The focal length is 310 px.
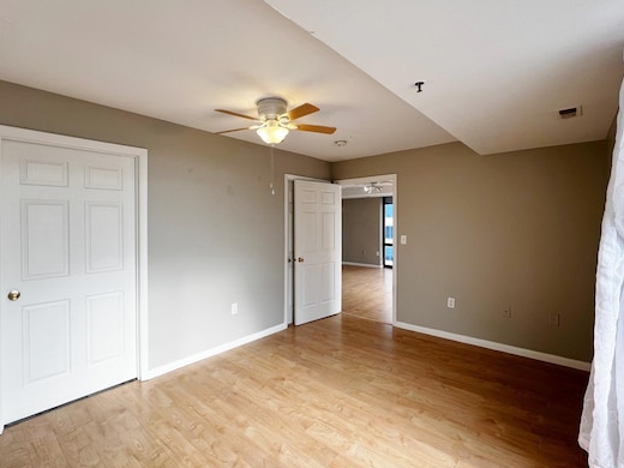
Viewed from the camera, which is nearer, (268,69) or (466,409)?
(268,69)

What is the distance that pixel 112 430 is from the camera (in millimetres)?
2129

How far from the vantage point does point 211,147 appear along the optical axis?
3.27 meters

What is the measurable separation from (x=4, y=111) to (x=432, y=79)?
281 centimetres

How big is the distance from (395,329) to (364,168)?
7.58 ft

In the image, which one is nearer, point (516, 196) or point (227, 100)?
point (227, 100)

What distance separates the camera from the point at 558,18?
1.29 meters

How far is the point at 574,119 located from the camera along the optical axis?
255 cm

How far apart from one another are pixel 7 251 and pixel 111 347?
1123 mm

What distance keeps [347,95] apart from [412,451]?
2459 millimetres

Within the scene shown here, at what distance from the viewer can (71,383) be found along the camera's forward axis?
95.1 inches

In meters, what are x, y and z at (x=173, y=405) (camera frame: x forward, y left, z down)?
(2.45, 1.11, 1.35)

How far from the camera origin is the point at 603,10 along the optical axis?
126cm

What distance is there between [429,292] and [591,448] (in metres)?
2.65

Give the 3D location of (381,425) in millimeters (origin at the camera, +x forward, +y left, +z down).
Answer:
(2308, -475, 1348)

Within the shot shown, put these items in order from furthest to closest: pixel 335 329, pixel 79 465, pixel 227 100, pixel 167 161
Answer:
pixel 335 329, pixel 167 161, pixel 227 100, pixel 79 465

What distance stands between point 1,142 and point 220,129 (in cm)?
174

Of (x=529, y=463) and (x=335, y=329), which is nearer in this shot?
(x=529, y=463)

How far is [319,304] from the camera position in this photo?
4.73 meters

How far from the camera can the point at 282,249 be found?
4.18m

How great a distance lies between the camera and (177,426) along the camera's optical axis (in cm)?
219

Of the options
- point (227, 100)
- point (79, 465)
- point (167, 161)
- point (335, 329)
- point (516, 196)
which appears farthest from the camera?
point (335, 329)

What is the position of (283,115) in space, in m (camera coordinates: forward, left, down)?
(2.25, 0.22, -0.87)
